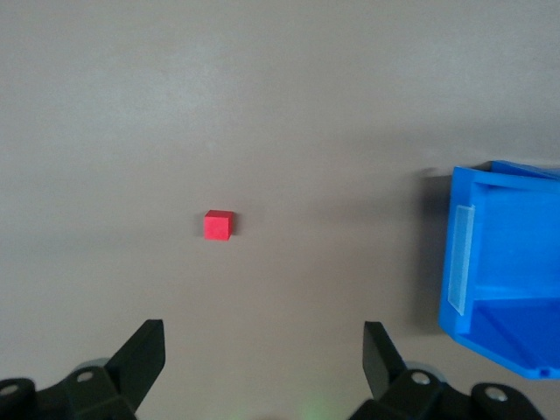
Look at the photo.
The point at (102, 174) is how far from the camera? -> Around 481 mm
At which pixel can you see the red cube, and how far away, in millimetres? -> (217, 225), 478 mm
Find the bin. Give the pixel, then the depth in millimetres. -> (489, 262), 514 mm
